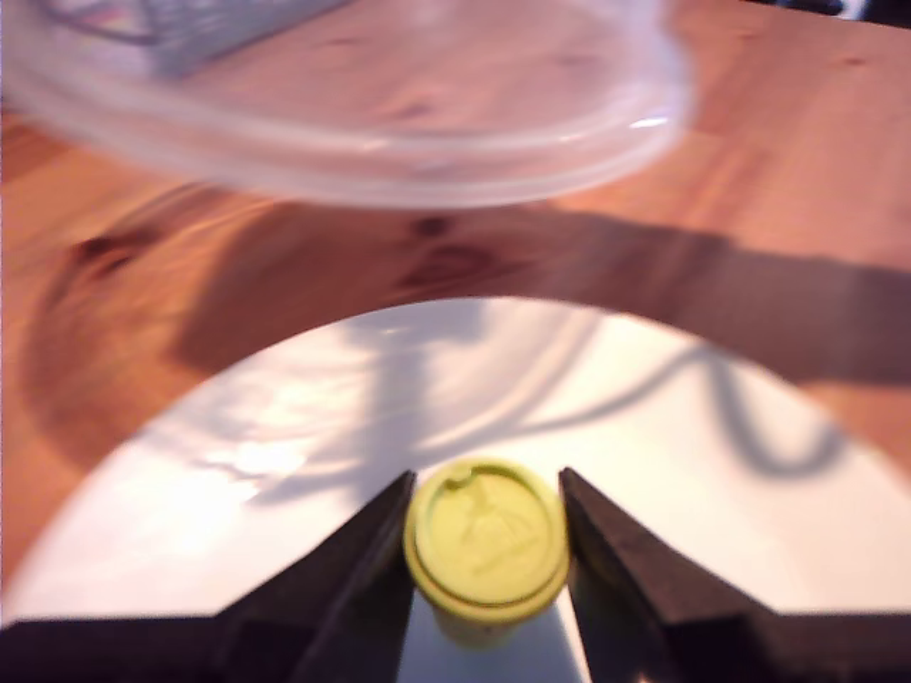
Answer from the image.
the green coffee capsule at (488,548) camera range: 108 millimeters
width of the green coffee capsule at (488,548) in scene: 28 millimeters
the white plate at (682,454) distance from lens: 170 millimeters
